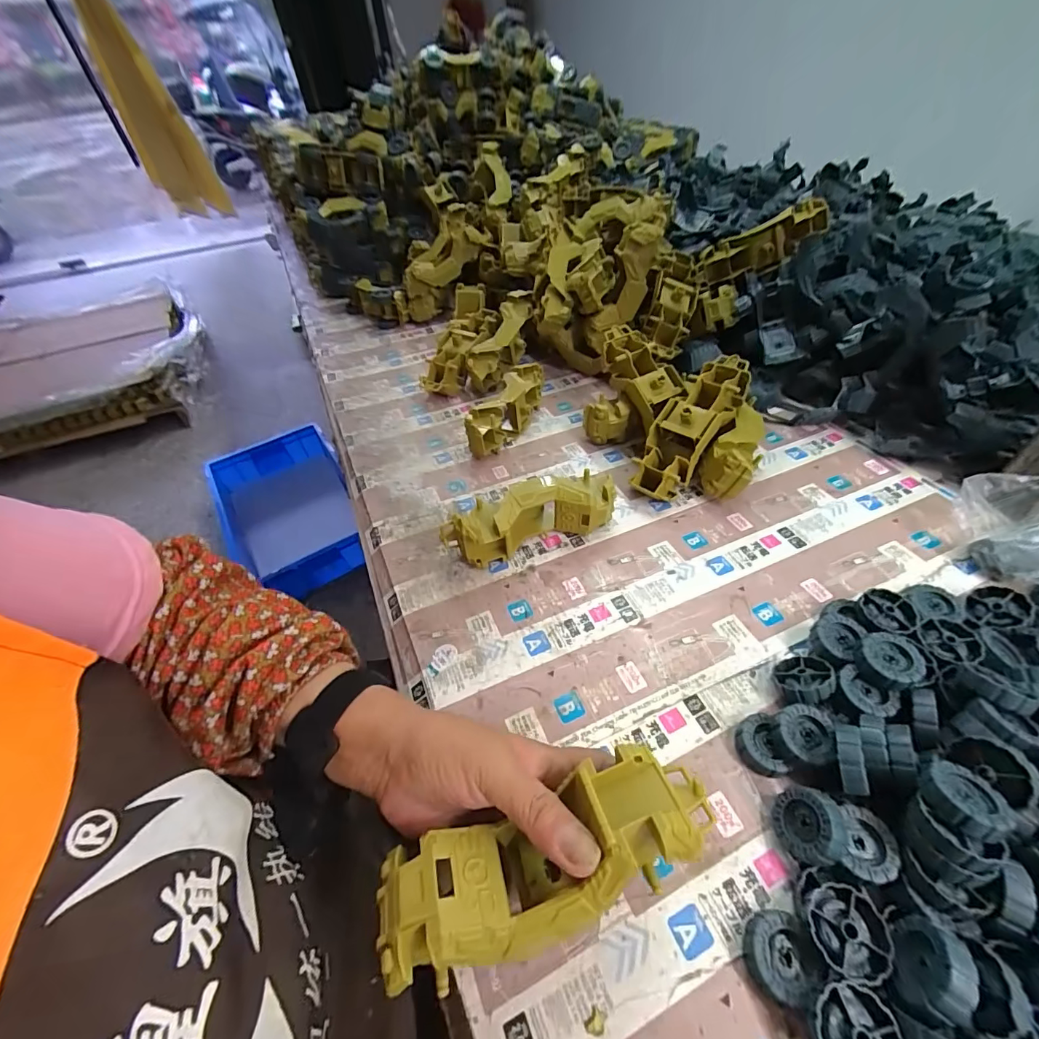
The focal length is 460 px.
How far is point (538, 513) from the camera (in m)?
0.424
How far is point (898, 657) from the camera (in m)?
0.317
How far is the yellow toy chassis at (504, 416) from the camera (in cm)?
59.1
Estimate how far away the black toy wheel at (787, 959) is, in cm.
24.7
